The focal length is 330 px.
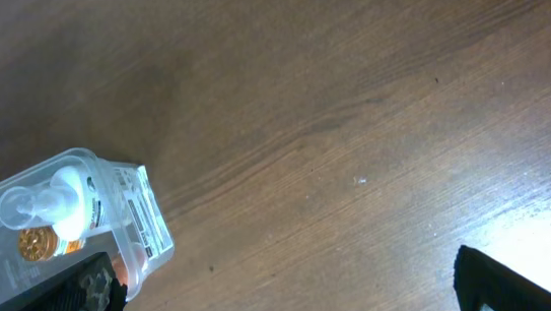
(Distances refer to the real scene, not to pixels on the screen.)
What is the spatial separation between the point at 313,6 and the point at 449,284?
319 millimetres

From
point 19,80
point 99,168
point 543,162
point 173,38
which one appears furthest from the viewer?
point 19,80

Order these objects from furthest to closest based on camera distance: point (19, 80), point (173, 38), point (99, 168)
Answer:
point (19, 80)
point (173, 38)
point (99, 168)

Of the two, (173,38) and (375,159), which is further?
(173,38)

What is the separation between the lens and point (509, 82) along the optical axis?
31.7 cm

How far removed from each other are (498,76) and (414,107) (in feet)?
0.27

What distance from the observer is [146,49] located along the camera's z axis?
36.8 centimetres

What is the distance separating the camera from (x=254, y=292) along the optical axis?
1.136ft

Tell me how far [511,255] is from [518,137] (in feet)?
0.37

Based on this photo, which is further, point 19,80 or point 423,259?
point 19,80

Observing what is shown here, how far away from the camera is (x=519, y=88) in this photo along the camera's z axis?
0.32m

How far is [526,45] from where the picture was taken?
1.034 ft

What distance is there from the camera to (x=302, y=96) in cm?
34.3

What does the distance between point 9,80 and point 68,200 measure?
0.24 metres

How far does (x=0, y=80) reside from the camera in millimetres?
393

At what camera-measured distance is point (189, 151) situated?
358 millimetres

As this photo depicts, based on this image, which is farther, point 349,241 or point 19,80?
point 19,80

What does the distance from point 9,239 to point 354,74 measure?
43.9 centimetres

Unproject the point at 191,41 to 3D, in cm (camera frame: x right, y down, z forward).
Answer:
(-9.3, -12.7, 36.1)

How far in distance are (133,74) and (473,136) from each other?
36.5 centimetres

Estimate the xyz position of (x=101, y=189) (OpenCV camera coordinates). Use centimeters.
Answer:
(-14.3, 2.8, 26.8)

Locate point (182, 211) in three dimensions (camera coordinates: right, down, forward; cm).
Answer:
(-10.2, 6.1, 35.8)

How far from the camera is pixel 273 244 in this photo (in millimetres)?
344
